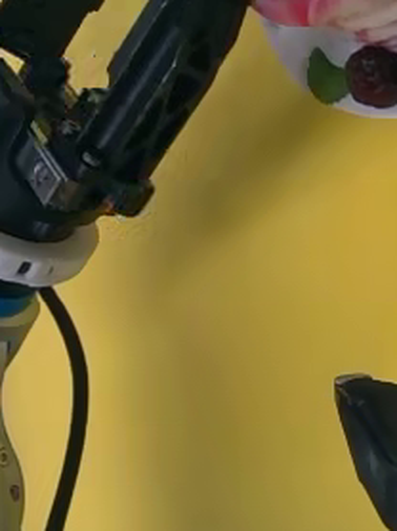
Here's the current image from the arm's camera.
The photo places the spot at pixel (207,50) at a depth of nineteen centimetres.
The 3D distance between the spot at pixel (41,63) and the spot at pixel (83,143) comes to five centimetres.
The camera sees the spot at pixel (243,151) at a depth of twenty-nine centimetres.
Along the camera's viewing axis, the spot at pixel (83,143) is twenty centimetres out.
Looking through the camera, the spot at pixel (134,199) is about twenty-one centimetres away.
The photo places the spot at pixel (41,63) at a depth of twenty-four centimetres.
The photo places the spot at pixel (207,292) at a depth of thirty-one centimetres.
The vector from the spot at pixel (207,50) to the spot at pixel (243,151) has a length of ten centimetres.
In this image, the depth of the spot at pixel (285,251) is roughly twenty-seven centimetres.
